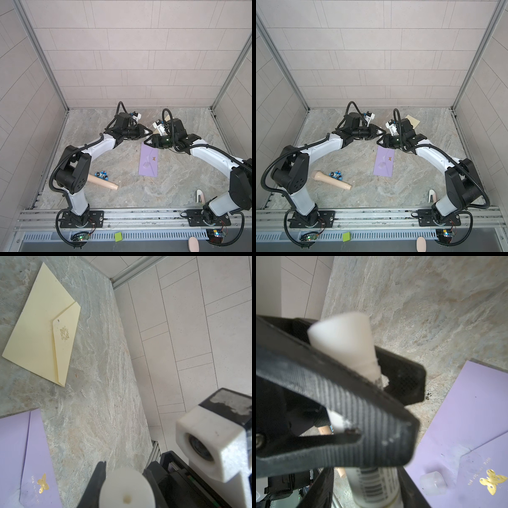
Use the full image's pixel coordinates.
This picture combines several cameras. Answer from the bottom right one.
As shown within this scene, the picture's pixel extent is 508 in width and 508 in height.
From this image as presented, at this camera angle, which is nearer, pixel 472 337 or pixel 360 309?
pixel 472 337

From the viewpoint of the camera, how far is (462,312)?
23.8cm

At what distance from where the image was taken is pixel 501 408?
0.189 meters

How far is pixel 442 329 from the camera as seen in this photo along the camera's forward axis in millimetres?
251

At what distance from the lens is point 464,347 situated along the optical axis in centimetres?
22.7

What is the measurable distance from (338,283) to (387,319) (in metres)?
0.317

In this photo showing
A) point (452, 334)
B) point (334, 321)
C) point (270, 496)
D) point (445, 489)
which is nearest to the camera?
point (334, 321)

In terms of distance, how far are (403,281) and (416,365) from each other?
319 millimetres

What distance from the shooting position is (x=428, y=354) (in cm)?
25.9

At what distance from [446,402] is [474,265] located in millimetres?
190

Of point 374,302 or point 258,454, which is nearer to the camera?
point 258,454

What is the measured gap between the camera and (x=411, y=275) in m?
0.309

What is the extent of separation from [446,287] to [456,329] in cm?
7.3

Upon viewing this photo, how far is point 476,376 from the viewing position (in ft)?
0.689

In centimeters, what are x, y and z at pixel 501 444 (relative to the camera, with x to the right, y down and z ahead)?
(13.6, 6.8, 18.3)

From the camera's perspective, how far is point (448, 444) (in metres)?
0.215

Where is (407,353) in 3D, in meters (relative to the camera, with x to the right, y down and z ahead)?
(0.046, -0.050, 0.284)
